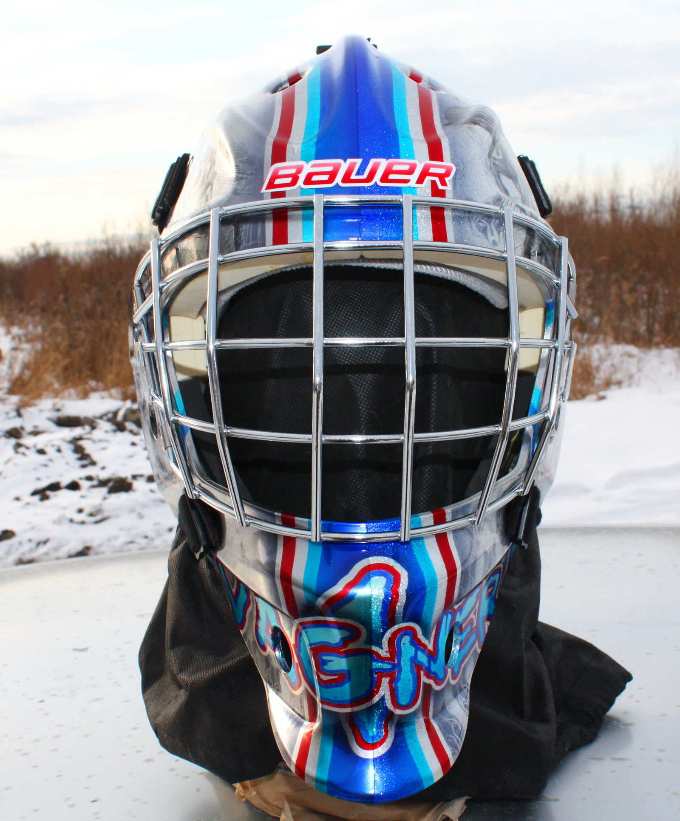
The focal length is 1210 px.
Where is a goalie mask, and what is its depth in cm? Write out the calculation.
Position in the image: (356, 393)
Edges: (345, 43), (368, 796)
Size in pixels = √((368 - 345)² + (796 - 43)²) = 753 px
True size ≈ 36.6 cm
Distance from the camera = focal length · true size / size in pixels = 1210 · 36.6 / 753 = 58.8 cm
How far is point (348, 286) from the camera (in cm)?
59.4
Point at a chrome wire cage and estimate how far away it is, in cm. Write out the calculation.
Position in the image: (503, 430)
Edges: (139, 361), (572, 351)
Size in pixels = √((572 - 139)² + (361 - 351)²) = 433 px
True size ≈ 20.1 cm
Distance from the camera = focal length · true size / size in pixels = 1210 · 20.1 / 433 = 56.2 cm
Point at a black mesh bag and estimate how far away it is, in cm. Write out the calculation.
Position in the image: (504, 693)
Edges: (140, 663), (613, 703)
Size in pixels = √((613 - 140)² + (703 - 663)²) = 475 px
True size ≈ 25.8 cm
Distance from the camera = focal length · true size / size in pixels = 1210 · 25.8 / 475 = 65.7 cm
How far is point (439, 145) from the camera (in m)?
0.591
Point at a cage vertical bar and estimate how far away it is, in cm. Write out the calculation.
Position in the image: (316, 369)
Edges: (316, 541), (318, 193)
Size in pixels = √((318 - 316)² + (541 - 193)²) = 348 px
True size ≈ 15.0 cm
Distance from the camera = focal length · true size / size in pixels = 1210 · 15.0 / 348 = 52.2 cm
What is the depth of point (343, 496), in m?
0.581
